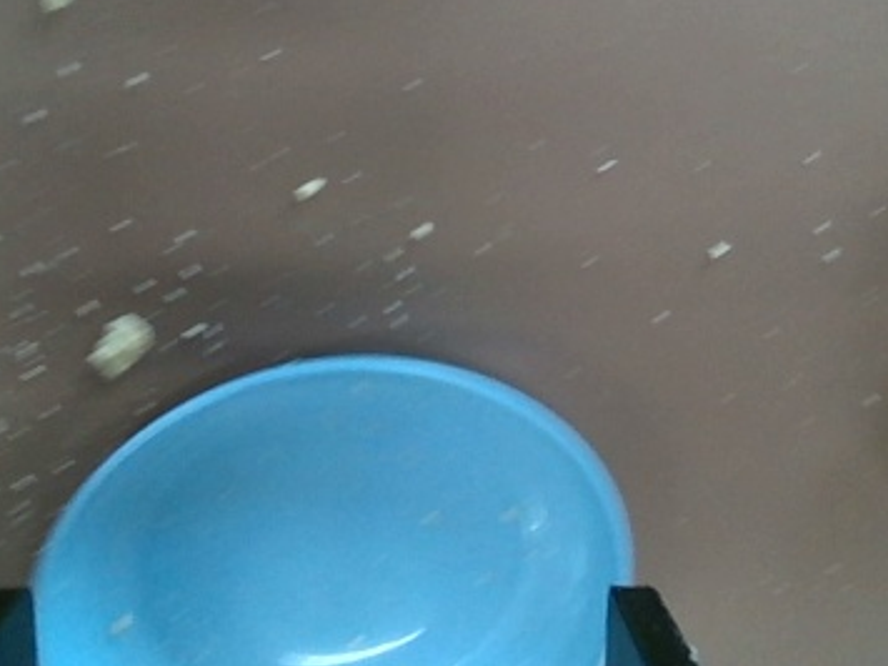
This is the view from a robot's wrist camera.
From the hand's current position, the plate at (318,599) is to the left.
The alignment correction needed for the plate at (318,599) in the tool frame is 0.5 inches to the left and 3.1 inches down.
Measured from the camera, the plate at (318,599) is 13.3 inches away.
